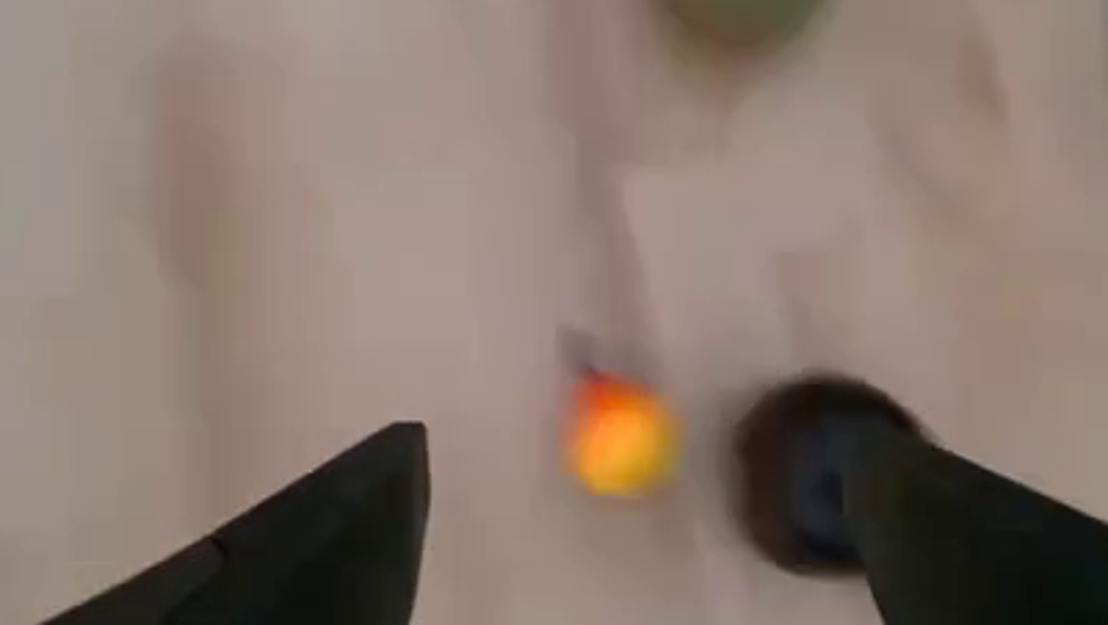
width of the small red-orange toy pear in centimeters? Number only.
2.9

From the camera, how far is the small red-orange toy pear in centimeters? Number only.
25.1

